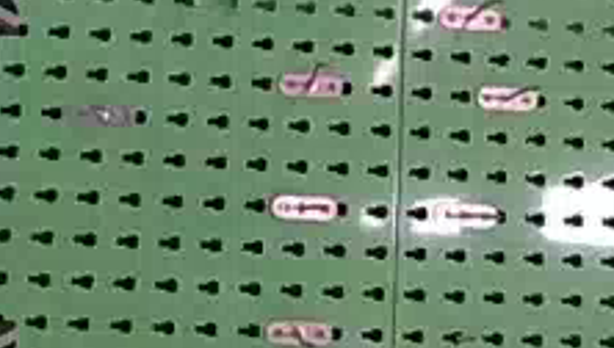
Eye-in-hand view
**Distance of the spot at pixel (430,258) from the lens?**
~0.768 m

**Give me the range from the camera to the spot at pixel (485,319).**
~0.771 m

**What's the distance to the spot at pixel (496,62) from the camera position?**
~0.817 m

